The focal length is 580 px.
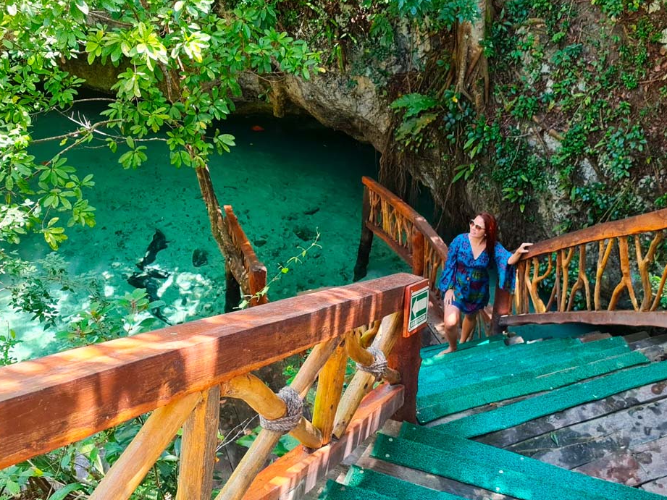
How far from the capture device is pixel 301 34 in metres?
8.38

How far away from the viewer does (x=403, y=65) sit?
841 cm

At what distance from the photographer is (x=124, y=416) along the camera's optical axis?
48.7 inches

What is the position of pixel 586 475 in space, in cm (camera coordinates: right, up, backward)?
(121, -108, -269)

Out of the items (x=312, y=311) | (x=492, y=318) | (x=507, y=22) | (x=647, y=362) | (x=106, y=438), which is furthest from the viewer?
(x=507, y=22)

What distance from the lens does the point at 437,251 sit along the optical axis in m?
6.50

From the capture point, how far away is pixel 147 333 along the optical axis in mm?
1419

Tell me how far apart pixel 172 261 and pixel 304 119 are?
4633 millimetres

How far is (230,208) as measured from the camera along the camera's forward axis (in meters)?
7.10

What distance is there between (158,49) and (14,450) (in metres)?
2.98

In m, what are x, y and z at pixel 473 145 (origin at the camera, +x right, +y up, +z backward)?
(1.96, 1.45, -7.94)

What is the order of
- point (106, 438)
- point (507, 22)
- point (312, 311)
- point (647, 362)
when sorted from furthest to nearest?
point (507, 22), point (647, 362), point (106, 438), point (312, 311)

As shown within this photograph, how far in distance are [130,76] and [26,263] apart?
245 cm

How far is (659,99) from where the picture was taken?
6.47 m

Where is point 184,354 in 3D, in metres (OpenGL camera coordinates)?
(-0.35, -0.24, -1.36)

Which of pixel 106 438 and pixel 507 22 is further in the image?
pixel 507 22

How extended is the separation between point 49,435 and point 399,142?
8.04 meters

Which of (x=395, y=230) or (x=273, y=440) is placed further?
(x=395, y=230)

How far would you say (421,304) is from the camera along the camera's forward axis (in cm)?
263

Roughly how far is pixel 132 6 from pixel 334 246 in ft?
21.5

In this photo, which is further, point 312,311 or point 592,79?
point 592,79

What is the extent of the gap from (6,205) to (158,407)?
160 inches

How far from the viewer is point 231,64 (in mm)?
4677
